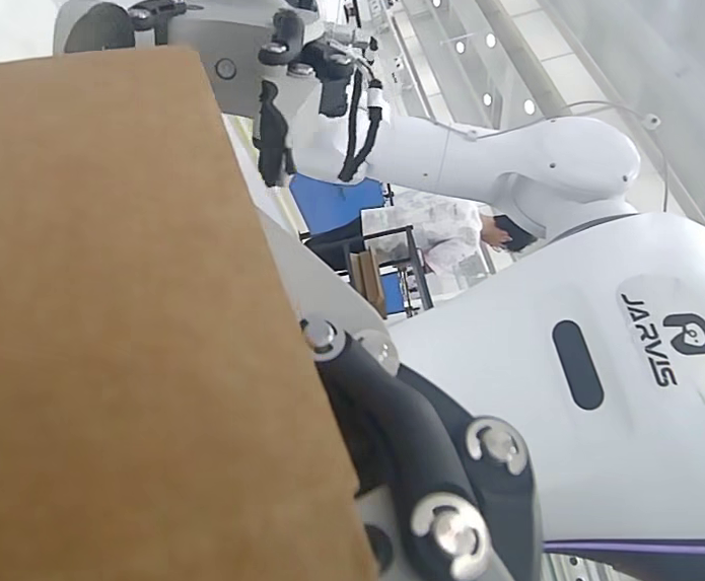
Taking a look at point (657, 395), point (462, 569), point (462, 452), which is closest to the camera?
point (462, 569)

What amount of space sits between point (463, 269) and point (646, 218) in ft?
7.97

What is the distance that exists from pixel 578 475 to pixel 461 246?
238.8cm

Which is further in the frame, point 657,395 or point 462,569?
point 657,395

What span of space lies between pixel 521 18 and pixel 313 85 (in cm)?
684.5

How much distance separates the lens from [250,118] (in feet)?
0.61

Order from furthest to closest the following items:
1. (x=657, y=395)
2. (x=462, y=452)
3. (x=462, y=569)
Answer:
1. (x=657, y=395)
2. (x=462, y=452)
3. (x=462, y=569)

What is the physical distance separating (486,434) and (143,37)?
0.17 metres

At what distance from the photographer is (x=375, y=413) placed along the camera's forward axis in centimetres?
8.1

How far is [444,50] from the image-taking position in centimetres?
619.8

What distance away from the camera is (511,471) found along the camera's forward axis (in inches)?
3.17

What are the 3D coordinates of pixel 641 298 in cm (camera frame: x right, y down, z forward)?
(22.0, 0.4, 41.1)

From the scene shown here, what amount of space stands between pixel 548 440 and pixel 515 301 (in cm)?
11.9

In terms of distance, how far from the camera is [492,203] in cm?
62.3

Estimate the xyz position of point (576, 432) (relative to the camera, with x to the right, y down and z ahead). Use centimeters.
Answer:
(16.7, 10.5, 41.4)

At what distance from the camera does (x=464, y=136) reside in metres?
0.60

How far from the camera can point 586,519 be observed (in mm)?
415

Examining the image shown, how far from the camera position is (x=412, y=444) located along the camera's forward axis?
0.248ft

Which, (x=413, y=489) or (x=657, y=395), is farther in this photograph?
(x=657, y=395)

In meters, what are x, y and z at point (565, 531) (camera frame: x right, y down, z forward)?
(0.162, 0.184, 0.429)

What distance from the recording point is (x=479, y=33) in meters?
6.10

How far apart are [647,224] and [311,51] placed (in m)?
0.41
